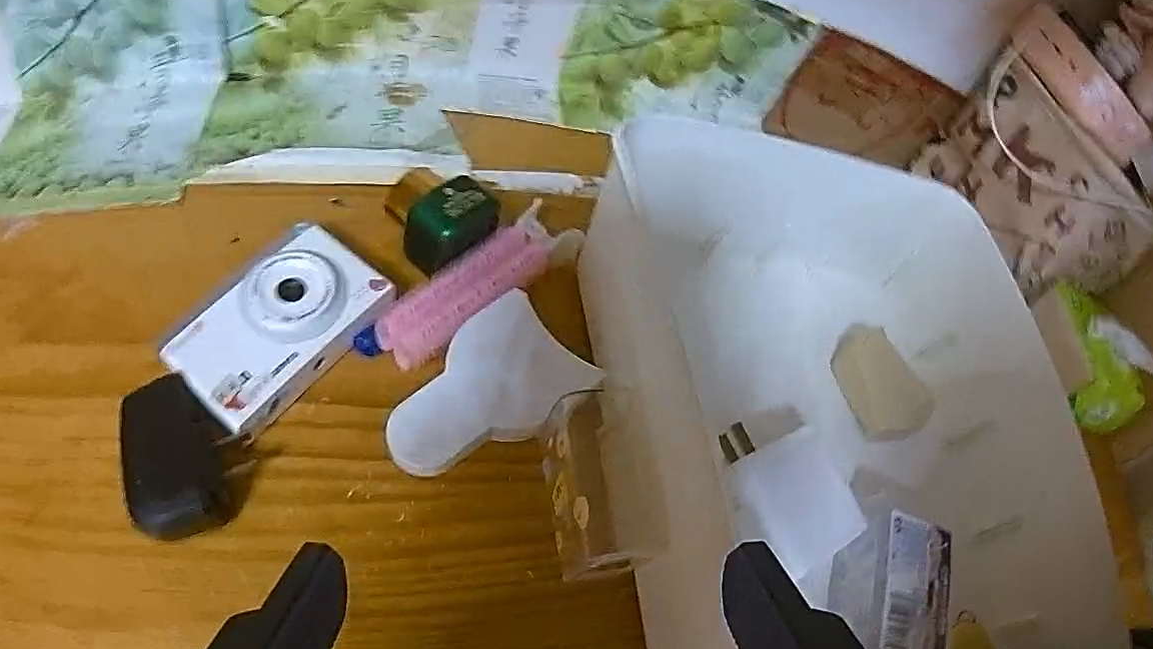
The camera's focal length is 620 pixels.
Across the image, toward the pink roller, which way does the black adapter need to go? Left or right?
Right
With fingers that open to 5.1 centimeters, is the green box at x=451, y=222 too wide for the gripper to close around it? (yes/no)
No
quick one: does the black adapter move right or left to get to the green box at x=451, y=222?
Right
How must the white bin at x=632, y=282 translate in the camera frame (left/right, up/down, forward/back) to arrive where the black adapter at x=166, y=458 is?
16.6 centimeters to the left, then 6.3 centimeters down, then 2.6 centimeters back
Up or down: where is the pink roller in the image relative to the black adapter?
Up
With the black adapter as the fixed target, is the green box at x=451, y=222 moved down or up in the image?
Down
